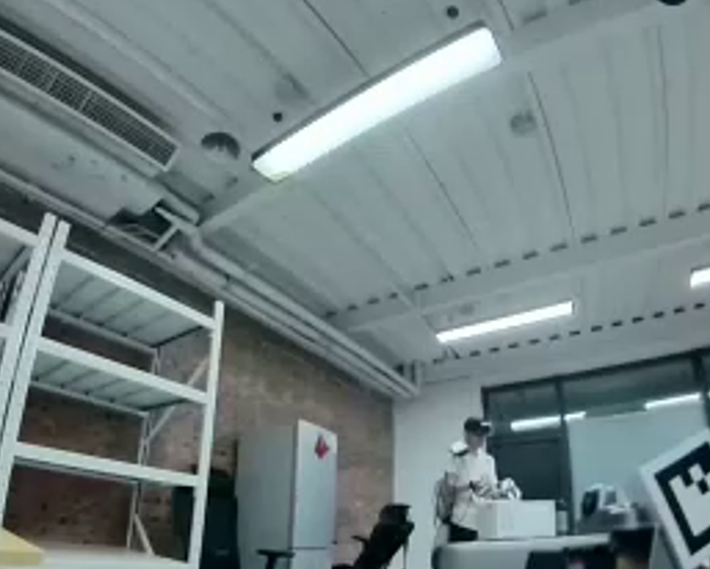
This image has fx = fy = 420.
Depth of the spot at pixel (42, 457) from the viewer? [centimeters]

Roughly 109.7 cm from the viewpoint.

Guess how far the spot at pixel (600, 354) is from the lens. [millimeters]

4755 mm, roughly.

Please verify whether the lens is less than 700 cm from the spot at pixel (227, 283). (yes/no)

yes

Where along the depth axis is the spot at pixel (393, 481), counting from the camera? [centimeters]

505.2 cm.

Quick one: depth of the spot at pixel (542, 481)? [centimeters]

The depth is 451.3 cm.

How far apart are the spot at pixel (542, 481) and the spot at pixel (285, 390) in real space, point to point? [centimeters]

I'd say 319.5 cm.

